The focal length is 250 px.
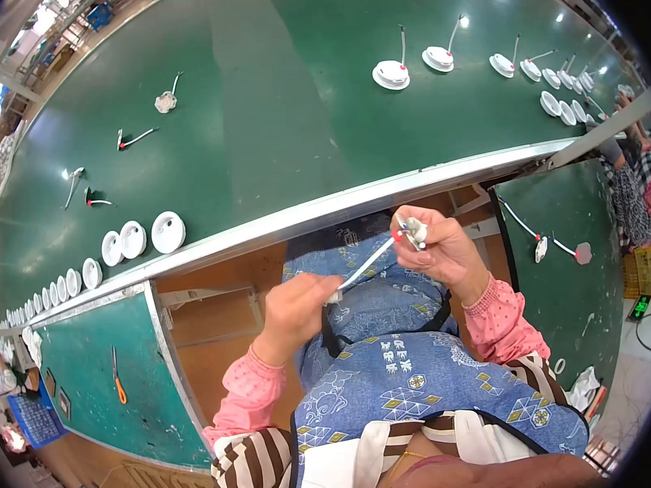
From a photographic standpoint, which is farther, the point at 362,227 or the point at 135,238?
the point at 362,227

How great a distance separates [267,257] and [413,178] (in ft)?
2.78

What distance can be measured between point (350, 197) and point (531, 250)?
15.04 inches

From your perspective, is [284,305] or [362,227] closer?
[284,305]

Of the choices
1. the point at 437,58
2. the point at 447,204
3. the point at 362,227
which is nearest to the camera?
the point at 437,58

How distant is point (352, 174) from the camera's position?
386mm

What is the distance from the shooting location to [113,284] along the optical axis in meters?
0.39

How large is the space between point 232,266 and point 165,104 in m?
0.87

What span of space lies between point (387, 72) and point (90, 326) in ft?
2.95

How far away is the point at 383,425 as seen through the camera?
183 mm

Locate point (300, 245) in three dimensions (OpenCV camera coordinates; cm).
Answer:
(-6.0, 0.4, 60.7)

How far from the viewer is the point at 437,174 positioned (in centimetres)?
37.0

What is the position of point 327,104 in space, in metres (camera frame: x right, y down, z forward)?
(0.009, -0.253, 0.403)

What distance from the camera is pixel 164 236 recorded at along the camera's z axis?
0.39 metres

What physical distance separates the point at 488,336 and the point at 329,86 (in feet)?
1.63

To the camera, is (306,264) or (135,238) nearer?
(135,238)

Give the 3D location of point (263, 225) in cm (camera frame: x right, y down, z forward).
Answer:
(-9.6, -2.9, 37.8)

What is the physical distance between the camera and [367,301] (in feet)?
1.46

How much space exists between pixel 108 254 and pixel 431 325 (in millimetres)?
654

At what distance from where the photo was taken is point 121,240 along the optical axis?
37.8 centimetres

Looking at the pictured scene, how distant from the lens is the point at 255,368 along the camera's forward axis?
29.6 cm

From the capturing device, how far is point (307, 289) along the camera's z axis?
0.27 metres

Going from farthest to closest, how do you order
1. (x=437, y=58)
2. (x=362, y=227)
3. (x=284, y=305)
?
(x=362, y=227) → (x=437, y=58) → (x=284, y=305)
